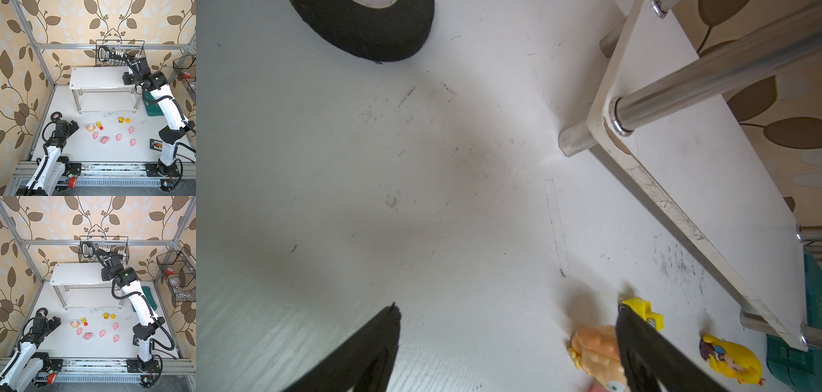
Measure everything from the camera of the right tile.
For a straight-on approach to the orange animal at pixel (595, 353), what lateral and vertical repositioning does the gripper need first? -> 2.7 in right; 3.6 in down
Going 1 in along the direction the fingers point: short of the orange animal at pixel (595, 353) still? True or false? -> true
